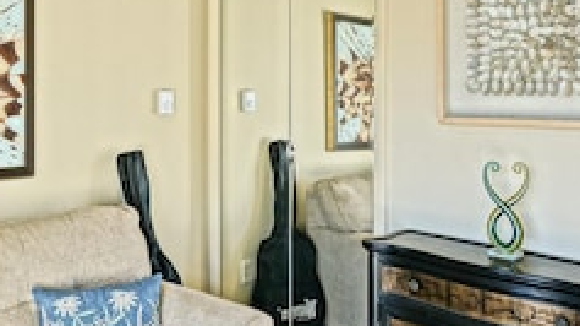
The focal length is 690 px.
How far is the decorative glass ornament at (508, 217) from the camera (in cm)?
239.8
